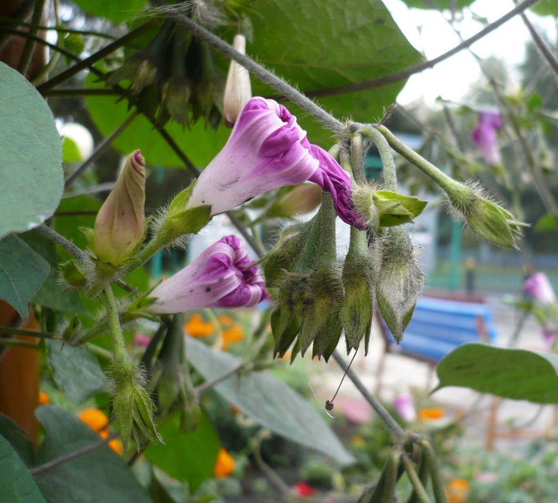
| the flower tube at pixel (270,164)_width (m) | 0.03 |
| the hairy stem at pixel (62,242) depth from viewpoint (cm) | 27 |
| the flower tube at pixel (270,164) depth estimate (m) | 0.26 |
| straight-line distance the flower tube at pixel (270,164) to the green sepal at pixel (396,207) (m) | 0.04 |
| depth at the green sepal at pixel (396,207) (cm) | 24 |
